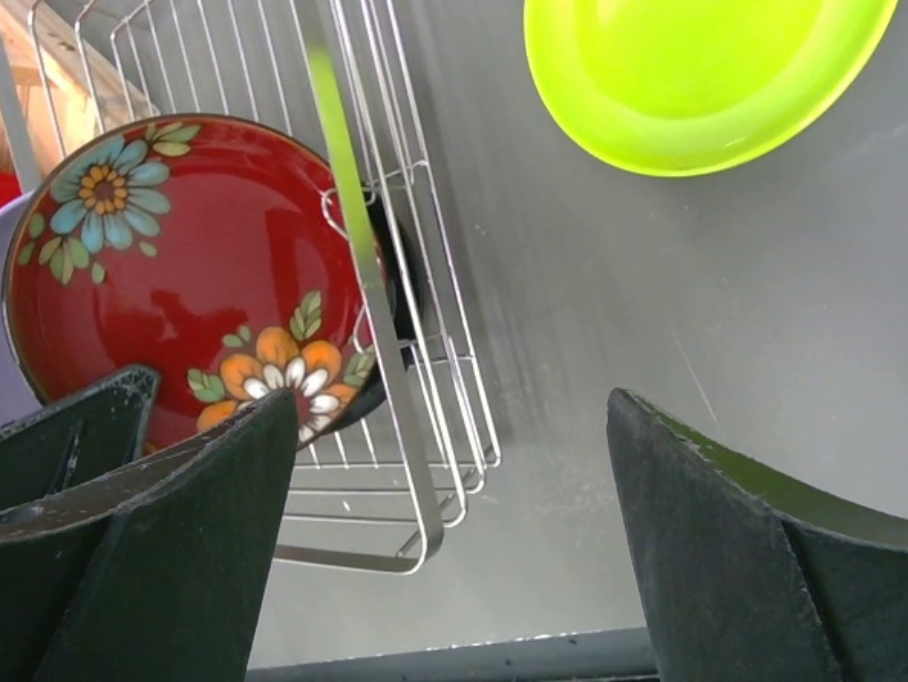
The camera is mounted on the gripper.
**Question:** If you had to point to where the lime green plate at pixel (679, 60) is, would you point right or left of centre?
**Answer:** right

**Question:** Which side, left or right, should the arm veer to avoid clipping the lime green plate at pixel (679, 60)?
**Answer:** left

